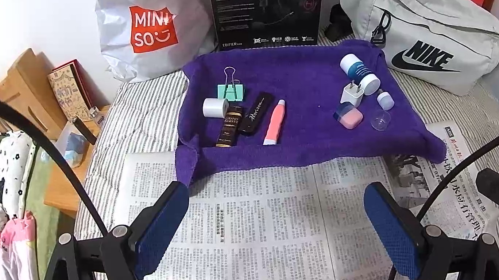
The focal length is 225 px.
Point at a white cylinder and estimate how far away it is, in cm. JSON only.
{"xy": [215, 107], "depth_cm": 30.7}
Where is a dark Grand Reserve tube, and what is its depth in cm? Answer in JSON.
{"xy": [228, 127], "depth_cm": 30.3}
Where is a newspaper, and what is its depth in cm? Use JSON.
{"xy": [265, 232], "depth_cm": 22.6}
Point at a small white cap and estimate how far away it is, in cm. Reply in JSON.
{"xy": [385, 100], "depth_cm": 32.0}
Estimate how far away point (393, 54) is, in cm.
36.8
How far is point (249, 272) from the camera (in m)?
0.196
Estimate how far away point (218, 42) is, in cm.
44.9
